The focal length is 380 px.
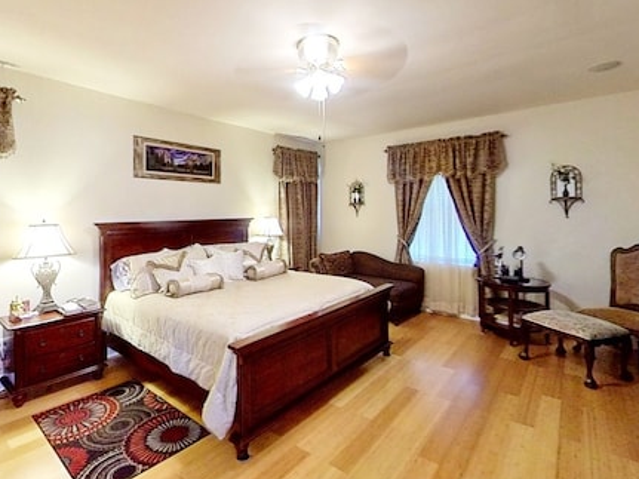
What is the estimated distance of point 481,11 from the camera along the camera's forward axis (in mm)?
2227

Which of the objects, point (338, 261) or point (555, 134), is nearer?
point (555, 134)

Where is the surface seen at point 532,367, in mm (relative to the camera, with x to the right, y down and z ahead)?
(1785, 1082, 3388)

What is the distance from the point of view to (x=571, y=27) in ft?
8.21

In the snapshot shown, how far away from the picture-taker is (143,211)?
361 centimetres

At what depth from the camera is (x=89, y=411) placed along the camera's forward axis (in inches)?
97.4

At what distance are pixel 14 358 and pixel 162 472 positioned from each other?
1.45 metres

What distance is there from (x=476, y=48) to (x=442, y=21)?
524 mm

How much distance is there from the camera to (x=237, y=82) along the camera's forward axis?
3.12 m

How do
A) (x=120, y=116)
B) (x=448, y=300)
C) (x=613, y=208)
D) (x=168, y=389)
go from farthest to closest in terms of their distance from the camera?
1. (x=448, y=300)
2. (x=613, y=208)
3. (x=120, y=116)
4. (x=168, y=389)

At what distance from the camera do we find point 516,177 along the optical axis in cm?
446

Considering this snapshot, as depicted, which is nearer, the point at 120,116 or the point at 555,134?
the point at 120,116

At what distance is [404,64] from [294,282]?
2.05m

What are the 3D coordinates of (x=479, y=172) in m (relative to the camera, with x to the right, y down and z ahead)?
(1.82, -0.77, 4.56)

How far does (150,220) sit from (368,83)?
95.9 inches

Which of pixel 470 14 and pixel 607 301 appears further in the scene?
pixel 607 301

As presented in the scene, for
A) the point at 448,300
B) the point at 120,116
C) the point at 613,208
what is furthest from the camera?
the point at 448,300

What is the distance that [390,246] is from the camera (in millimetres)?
5380

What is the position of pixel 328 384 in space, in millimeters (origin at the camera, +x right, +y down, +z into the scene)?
(51, 1065, 2779)

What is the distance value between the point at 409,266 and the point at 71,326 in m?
3.83

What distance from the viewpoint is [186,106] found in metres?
3.69

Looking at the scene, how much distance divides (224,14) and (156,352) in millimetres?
2229

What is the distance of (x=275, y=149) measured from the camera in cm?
505
